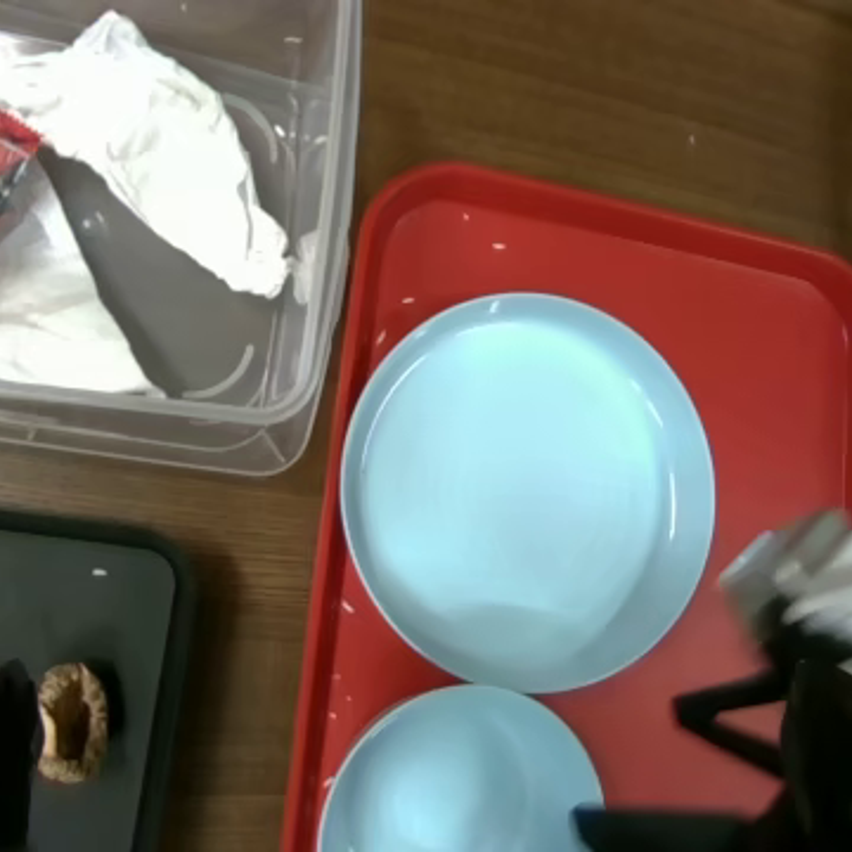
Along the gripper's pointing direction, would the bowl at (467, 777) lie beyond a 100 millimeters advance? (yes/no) yes
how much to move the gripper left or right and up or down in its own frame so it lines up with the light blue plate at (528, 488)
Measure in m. Aligning the claw with the light blue plate at (528, 488) in the end effector's frame takes 0.054 meters to the right and 0.118 meters down.
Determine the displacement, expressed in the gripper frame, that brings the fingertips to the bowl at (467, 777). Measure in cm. The TCP reaches the bowl at (467, 777) after a tool-frame translation of 2.2 centimeters to the right, 21.8 centimeters down and 16.8 centimeters forward.
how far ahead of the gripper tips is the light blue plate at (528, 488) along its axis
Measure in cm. The forward offset of the light blue plate at (528, 488) from the gripper's fingertips along the tool axis is 25.2 centimeters.
